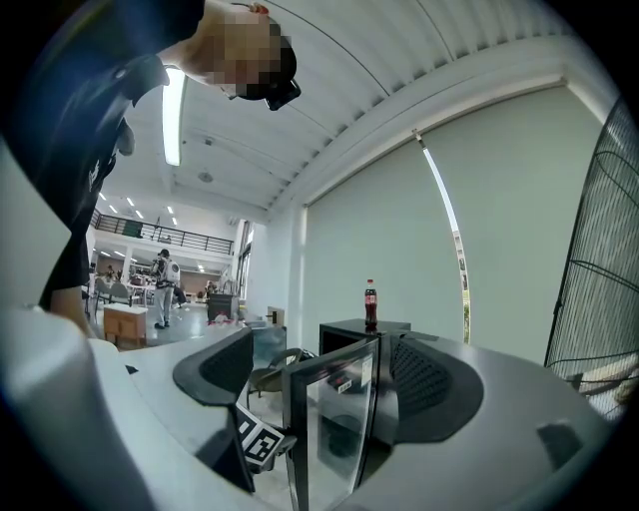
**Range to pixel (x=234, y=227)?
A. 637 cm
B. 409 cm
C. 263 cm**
A

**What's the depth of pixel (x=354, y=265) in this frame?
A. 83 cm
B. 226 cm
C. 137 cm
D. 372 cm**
C

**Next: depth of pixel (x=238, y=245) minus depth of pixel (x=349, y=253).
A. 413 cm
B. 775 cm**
A

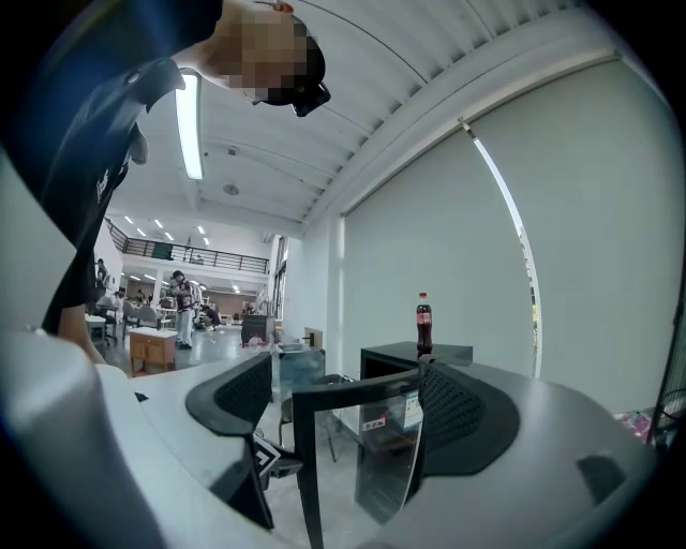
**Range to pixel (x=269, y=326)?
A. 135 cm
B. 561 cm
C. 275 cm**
C

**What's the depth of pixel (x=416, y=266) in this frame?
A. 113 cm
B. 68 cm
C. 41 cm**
A

